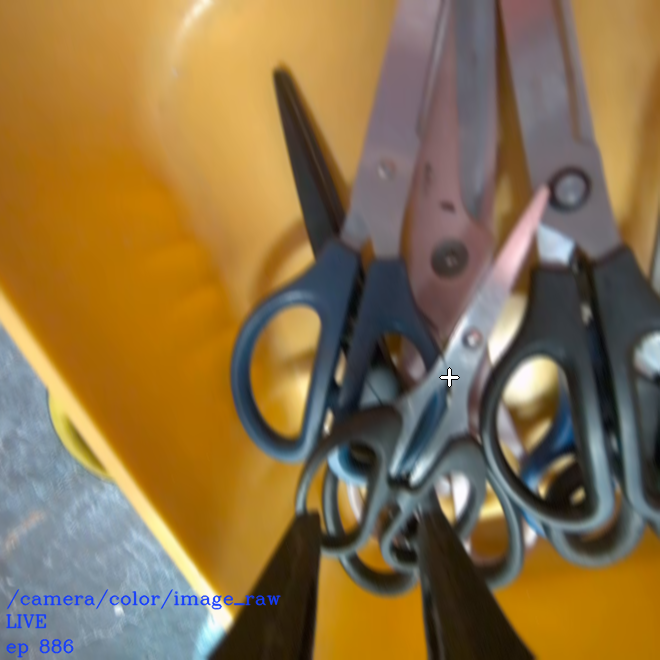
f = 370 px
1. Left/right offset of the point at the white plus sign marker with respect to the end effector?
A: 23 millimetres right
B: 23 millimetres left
A
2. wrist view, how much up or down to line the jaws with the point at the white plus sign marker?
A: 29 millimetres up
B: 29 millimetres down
A
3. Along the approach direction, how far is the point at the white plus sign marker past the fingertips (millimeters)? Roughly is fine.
26 millimetres
